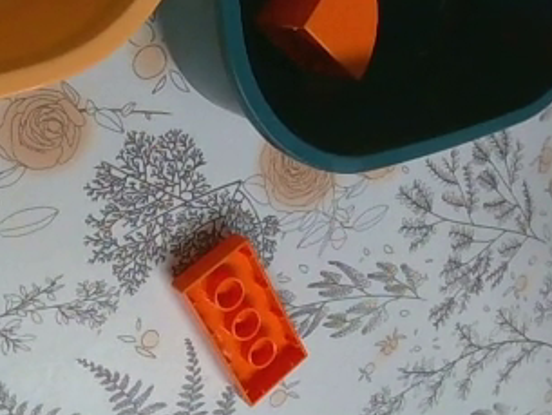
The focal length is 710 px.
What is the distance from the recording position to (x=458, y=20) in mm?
293

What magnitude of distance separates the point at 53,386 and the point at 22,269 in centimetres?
4.6

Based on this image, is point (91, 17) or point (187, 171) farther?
point (187, 171)

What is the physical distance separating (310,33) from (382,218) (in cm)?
11.4

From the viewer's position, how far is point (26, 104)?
214mm

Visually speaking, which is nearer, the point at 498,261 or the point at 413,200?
the point at 413,200

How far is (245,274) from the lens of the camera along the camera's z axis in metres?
0.271

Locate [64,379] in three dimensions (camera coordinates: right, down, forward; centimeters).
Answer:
(-7.5, 6.0, 24.7)

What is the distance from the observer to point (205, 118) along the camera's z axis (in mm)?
253

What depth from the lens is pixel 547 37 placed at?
26.7 centimetres

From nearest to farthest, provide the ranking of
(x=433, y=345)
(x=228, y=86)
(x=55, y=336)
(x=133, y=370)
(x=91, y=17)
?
(x=91, y=17), (x=228, y=86), (x=55, y=336), (x=133, y=370), (x=433, y=345)

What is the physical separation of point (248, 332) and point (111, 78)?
0.363 ft

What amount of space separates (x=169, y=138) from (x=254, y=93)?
71 millimetres

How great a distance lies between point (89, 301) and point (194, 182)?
0.057 meters

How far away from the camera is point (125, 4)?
6.24 inches

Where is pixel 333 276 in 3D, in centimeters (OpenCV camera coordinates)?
(2.4, 2.9, 31.0)

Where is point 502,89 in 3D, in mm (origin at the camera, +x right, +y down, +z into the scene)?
(81, -43, 259)

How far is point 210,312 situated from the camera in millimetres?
266

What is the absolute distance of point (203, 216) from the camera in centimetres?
26.3

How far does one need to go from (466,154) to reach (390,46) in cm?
8.2

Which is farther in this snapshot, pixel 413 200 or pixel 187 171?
pixel 413 200

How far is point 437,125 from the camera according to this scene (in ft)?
0.776

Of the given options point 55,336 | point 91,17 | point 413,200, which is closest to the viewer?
point 91,17
